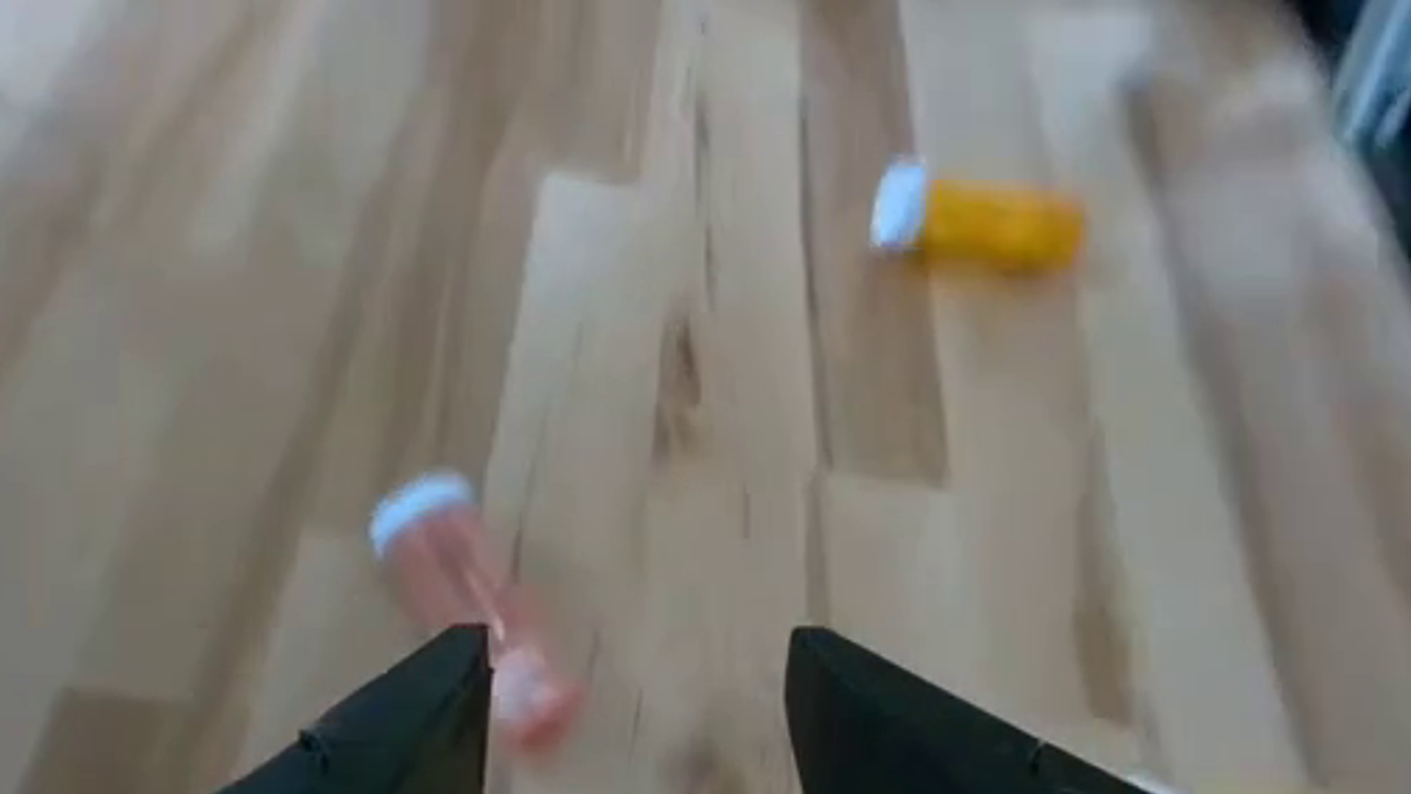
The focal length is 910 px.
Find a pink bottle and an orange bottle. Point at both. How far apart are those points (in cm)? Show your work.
Pink bottle: at (433, 545), depth ≈ 23.1 cm
Orange bottle: at (1005, 225), depth ≈ 29.1 cm
Gap in the image plane ≈ 20.2 cm
Depth gap = 29.1 - 23.1 = 6.0 cm
Straight-line distance = sqrt(gap in the image plane^2 + depth gap^2) = sqrt(20.2^2 + 6.0^2) = 21.1 cm
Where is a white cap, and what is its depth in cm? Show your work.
Pixel: (439, 489)
Edges: (367, 534), (464, 478)
Apparent size = sqrt((464 - 367)^2 + (534 - 478)^2) = 112 px
Actual size ≈ 2.6 cm
Depth = focal length * actual size / apparent size = 910 * 2.6 / 112 = 21.1 cm
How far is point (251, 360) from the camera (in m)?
0.25
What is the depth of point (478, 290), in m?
0.27
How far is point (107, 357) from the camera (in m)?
0.25
